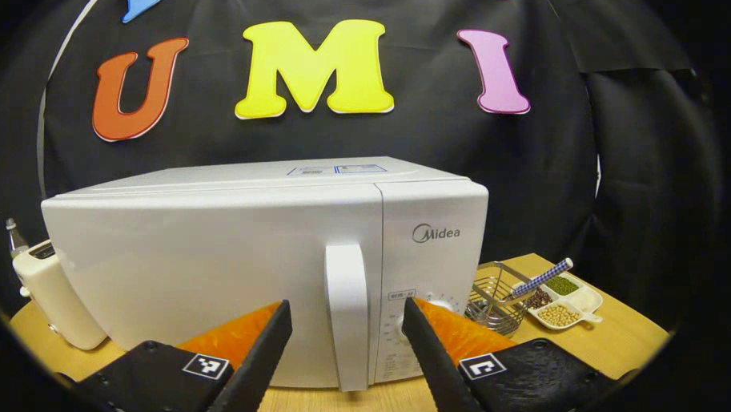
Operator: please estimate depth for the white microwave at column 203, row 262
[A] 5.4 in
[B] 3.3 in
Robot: [A]
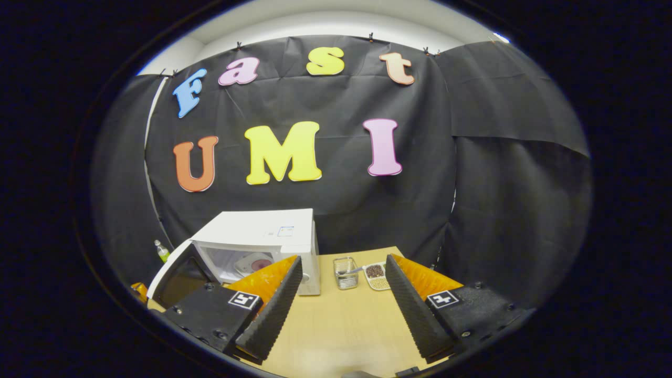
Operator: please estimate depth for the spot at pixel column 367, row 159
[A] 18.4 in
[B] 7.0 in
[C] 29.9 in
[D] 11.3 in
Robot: [C]
